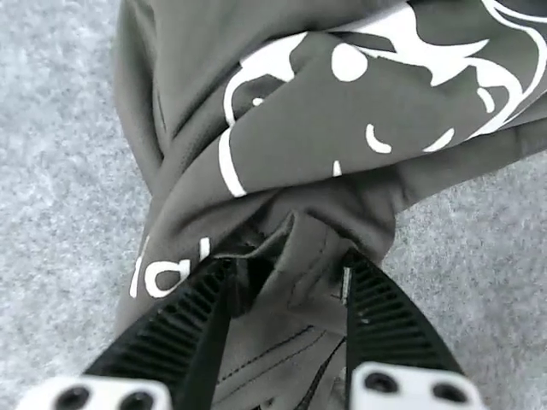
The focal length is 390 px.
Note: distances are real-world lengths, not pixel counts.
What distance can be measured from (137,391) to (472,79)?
0.12m

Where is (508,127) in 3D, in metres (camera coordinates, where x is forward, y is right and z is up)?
(0.156, 0.098, 0.029)

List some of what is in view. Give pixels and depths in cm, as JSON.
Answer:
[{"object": "dark green shirt", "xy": [342, 129], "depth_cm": 11.9}]

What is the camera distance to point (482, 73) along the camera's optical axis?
120 millimetres

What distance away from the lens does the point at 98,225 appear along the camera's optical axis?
0.499 ft

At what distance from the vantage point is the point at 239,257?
128 mm

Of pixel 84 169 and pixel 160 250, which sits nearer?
pixel 160 250

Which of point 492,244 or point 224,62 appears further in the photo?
point 492,244

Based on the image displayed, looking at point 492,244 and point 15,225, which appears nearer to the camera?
point 15,225

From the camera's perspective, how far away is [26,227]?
0.15 m

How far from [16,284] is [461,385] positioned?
15.5 cm

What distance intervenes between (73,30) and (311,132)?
0.316 ft

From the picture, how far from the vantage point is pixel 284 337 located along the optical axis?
14.2 cm

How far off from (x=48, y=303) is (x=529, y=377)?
214 millimetres

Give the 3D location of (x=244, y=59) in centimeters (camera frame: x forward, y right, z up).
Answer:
(11.9, -0.6, 4.3)

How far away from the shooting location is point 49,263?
0.15 metres

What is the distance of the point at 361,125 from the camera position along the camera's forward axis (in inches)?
4.68

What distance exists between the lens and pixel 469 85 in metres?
0.12
